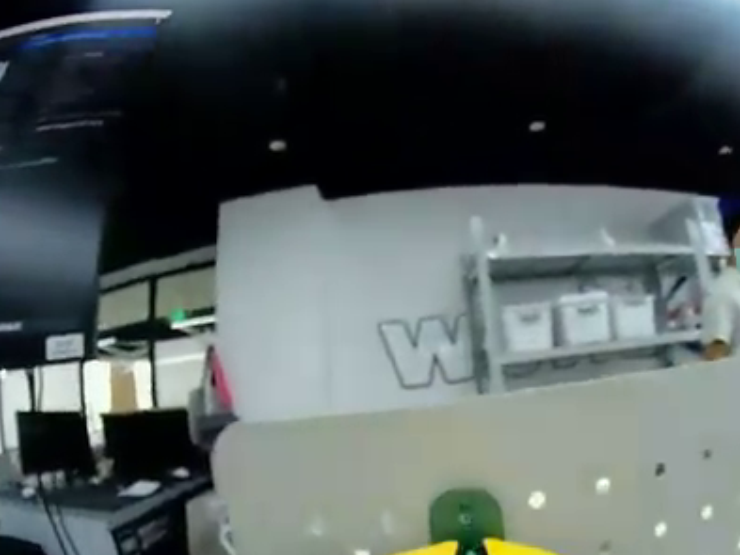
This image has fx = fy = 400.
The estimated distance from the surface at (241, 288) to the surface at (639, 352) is 279 centimeters.
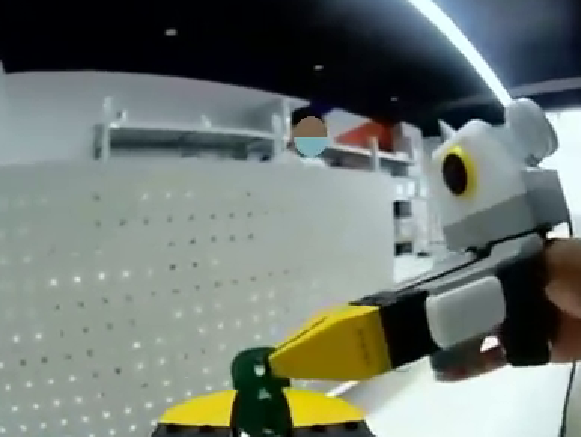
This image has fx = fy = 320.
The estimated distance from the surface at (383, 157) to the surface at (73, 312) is 426 centimeters.
